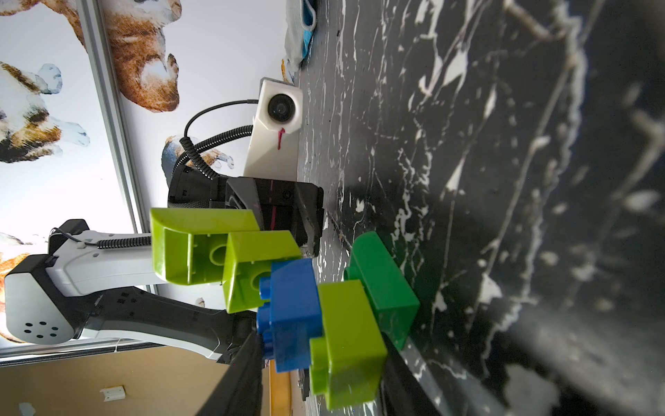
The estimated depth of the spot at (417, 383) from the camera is 7 cm.
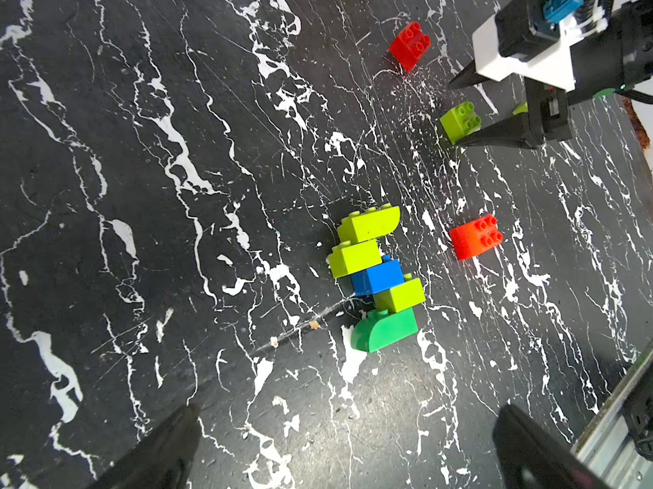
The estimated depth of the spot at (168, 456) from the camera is 8 cm.
